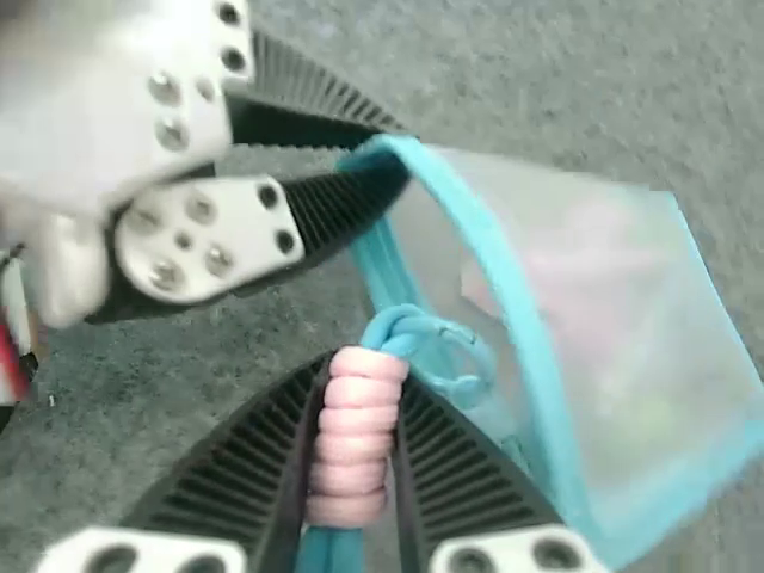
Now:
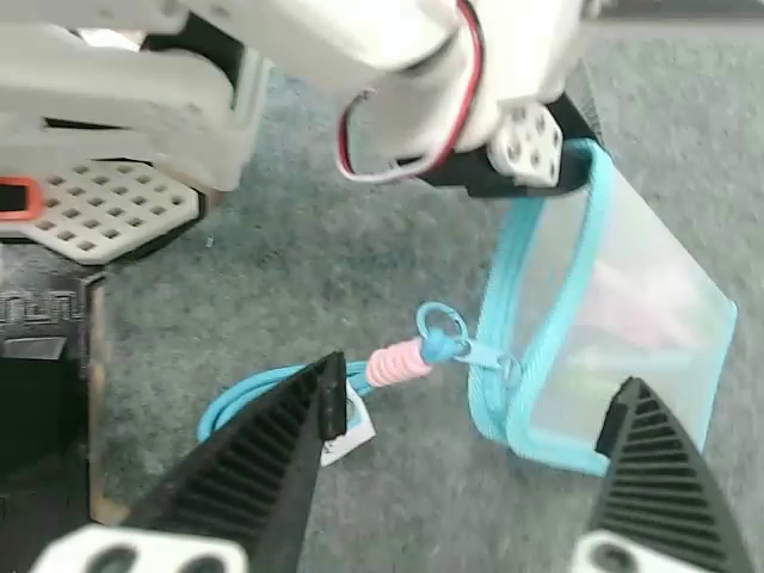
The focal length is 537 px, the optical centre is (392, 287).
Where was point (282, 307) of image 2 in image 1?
[164, 433]
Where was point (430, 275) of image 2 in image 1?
[320, 322]
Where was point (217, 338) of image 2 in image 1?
[105, 499]
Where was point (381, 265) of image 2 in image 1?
[257, 337]
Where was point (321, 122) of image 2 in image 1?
hidden
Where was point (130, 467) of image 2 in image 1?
out of view
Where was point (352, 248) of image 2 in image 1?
[219, 333]
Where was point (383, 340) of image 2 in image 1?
hidden
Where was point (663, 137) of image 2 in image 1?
[532, 46]
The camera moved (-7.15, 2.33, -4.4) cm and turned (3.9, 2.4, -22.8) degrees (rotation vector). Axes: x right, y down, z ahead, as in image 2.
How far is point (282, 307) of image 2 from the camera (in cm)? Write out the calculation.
In image 1: (164, 433)
Lens distortion: small
Corrected for the turn = (164, 433) rotated by (-3.9, -2.4, 22.8) degrees = (86, 367)
Parallax in x = 86 − 282 = -196 px
Pixels from centre = 86 − 392 = -306 px
Depth = (focal length × move right − pixels from centre × move ahead) ÷ parallax = (537 × (-7.15) − (-306) × (-4.4)) ÷ (-196) = (-3839.55 − 1346.4) ÷ (-196) = -5185.95 ÷ (-196) = 26.5 cm
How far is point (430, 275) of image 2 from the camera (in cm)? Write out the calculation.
In image 1: (320, 322)
Lens distortion: small
Corrected for the turn = (320, 322) rotated by (-3.9, -2.4, 22.8) degrees = (282, 323)
Parallax in x = 282 − 430 = -148 px
Pixels from centre = 282 − 392 = -110 px
Depth = (focal length × move right − pixels from centre × move ahead) ÷ parallax = (537 × (-7.15) − (-110) × (-4.4)) ÷ (-148) = (-3839.55 − 484) ÷ (-148) = -4323.55 ÷ (-148) = 29.2 cm
